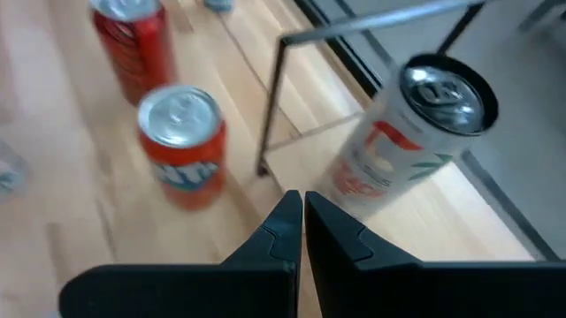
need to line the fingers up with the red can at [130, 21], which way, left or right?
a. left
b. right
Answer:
a. left
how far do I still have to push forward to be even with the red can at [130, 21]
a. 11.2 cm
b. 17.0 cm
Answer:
b. 17.0 cm
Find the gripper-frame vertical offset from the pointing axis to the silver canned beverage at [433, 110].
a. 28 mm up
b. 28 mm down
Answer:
a. 28 mm up
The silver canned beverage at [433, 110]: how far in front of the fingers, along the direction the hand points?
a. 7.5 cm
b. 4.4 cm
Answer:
b. 4.4 cm
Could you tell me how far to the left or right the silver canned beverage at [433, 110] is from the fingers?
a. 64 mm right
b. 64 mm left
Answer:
a. 64 mm right
